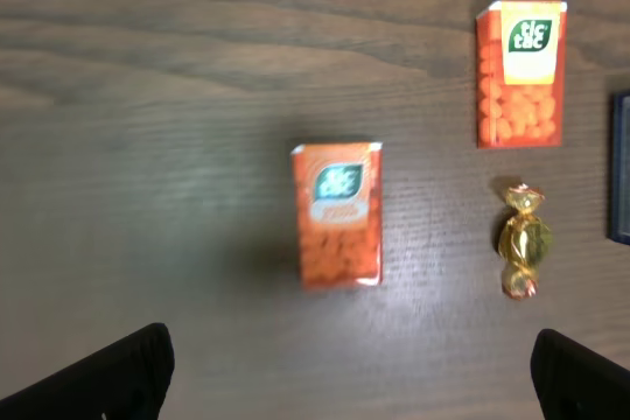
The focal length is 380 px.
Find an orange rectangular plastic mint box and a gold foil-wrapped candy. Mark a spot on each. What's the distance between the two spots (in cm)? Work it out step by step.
Orange rectangular plastic mint box: at (519, 25), depth ≈ 16.2 cm
Gold foil-wrapped candy: at (524, 244), depth ≈ 17.7 cm
Difference in the image plane ≈ 9.7 cm
Depth difference = 17.7 - 16.2 = 1.5 cm
Straight-line distance = sqrt(difference in the image plane^2 + depth difference^2) = sqrt(9.7^2 + 1.5^2) = 9.8 cm
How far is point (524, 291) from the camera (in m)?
0.189
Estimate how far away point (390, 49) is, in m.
0.172
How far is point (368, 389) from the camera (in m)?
0.188
